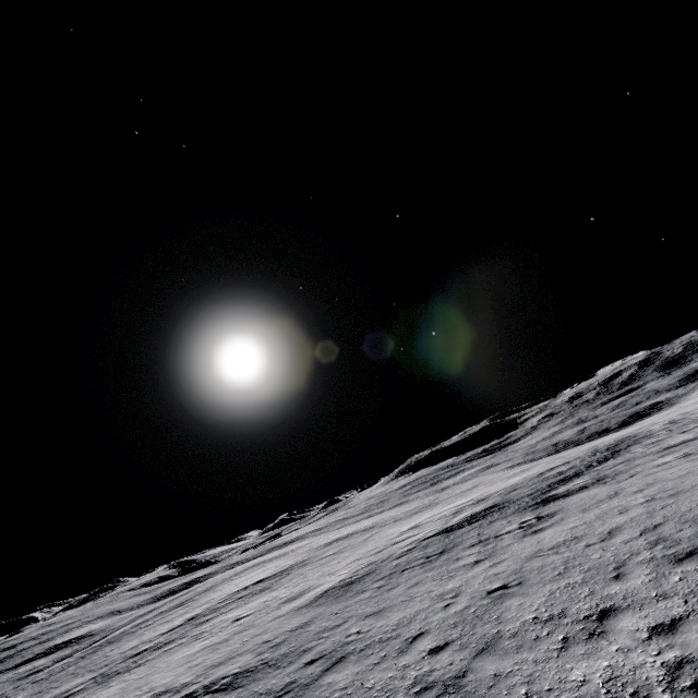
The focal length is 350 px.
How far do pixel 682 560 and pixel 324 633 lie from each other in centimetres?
978

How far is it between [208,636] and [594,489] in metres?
20.1

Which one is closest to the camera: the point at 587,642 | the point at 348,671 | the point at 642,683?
the point at 642,683

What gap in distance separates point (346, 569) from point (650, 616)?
17276 millimetres

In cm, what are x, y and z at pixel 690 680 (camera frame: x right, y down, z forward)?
(411, 398, 419)

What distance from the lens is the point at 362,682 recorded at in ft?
23.9

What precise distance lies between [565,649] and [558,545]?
4.84 meters

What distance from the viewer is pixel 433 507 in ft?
99.1

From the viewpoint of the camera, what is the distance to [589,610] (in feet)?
20.8

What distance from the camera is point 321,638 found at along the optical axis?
35.2ft

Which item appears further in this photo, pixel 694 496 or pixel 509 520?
pixel 509 520

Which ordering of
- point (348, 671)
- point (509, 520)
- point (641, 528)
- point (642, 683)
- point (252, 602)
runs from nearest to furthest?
point (642, 683)
point (348, 671)
point (641, 528)
point (509, 520)
point (252, 602)

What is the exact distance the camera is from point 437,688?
19.9ft

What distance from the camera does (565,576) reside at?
25.9 feet

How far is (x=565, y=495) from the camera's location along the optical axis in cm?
1495

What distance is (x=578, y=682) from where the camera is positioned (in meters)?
4.88

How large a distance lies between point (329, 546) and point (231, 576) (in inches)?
918

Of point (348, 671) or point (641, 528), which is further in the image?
point (641, 528)

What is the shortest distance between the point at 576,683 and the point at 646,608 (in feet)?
6.44

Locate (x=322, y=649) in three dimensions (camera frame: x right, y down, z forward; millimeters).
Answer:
(-757, 8508, 9883)

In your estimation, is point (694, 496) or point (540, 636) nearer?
point (540, 636)

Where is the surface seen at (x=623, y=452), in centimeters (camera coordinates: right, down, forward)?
(1507, 566, 1917)

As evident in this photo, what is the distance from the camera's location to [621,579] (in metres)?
6.84
